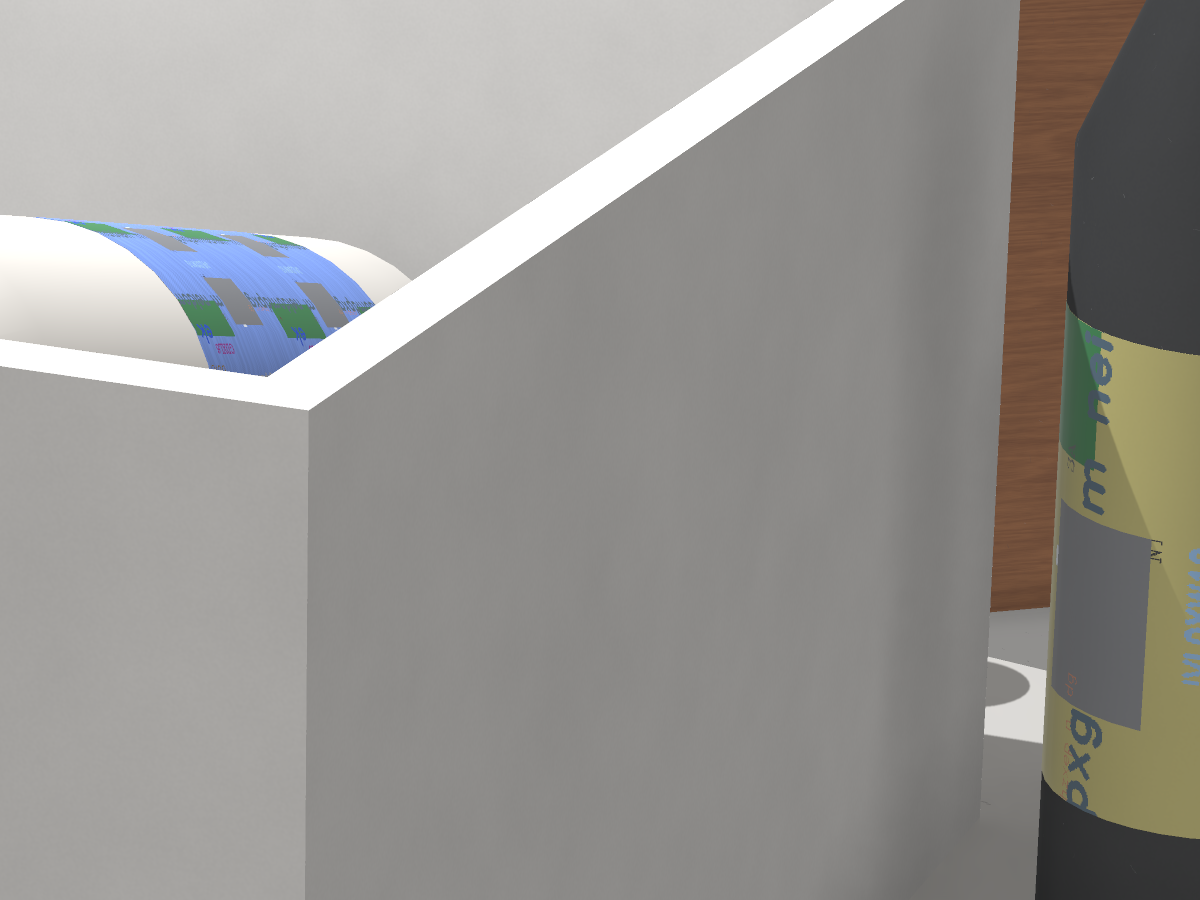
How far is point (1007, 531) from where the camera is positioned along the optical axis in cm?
419.2

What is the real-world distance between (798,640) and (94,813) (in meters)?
0.264

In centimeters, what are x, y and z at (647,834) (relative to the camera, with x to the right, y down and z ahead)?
(0.9, 7.6, 107.8)

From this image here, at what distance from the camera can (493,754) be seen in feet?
3.247

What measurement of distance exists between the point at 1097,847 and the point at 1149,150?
15.9cm

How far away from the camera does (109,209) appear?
1334 mm

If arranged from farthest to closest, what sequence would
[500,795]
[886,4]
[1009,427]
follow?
[1009,427] → [886,4] → [500,795]

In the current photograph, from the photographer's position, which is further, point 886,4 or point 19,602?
point 886,4

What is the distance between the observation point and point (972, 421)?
4.129 feet

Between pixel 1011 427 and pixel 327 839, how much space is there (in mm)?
3267

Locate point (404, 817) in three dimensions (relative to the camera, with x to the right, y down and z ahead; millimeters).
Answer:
(-34, 64, 952)

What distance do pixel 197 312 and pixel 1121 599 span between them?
0.695 ft

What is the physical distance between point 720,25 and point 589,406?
0.267m

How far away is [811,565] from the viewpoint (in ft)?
3.794

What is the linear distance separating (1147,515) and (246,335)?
19.7 centimetres

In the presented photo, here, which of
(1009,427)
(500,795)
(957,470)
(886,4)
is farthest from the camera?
(1009,427)

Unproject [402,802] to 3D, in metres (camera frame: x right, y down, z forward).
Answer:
(-0.034, 0.061, 0.950)

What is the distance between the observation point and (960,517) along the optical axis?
49.60 inches

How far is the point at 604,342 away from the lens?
1016 millimetres

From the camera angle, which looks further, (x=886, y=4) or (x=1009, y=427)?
(x=1009, y=427)

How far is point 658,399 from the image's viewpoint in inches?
41.30

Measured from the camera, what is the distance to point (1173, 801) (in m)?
1.195

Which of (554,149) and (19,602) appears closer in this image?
(19,602)
